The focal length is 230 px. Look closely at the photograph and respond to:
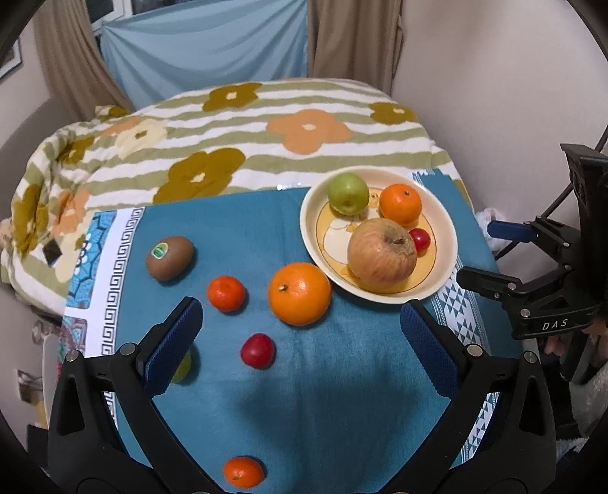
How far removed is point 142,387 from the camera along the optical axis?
0.048m

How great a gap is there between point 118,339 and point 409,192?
1.345 feet

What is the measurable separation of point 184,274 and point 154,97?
1516 millimetres

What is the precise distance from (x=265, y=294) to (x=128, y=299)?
0.608ft

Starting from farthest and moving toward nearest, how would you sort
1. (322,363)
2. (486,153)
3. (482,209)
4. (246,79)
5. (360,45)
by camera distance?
(246,79) → (360,45) → (482,209) → (486,153) → (322,363)

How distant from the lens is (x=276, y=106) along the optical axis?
2.773 ft

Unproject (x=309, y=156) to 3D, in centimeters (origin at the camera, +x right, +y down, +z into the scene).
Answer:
(2.2, -23.1, 68.5)

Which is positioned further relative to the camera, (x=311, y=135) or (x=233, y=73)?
(x=233, y=73)

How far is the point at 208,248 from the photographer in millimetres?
279

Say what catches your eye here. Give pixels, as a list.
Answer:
- small green round fruit (182, 367)

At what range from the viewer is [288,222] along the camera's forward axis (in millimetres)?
305

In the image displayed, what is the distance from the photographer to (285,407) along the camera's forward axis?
17.7 centimetres

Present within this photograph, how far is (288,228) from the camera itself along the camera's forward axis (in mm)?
299

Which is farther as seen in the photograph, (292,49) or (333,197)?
(292,49)

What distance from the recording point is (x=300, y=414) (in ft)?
0.567

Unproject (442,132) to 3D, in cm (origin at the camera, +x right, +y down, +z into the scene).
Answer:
(64.7, -46.3, 87.1)

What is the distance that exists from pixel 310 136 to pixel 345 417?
75.3 centimetres

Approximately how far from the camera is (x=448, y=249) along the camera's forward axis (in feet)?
0.825
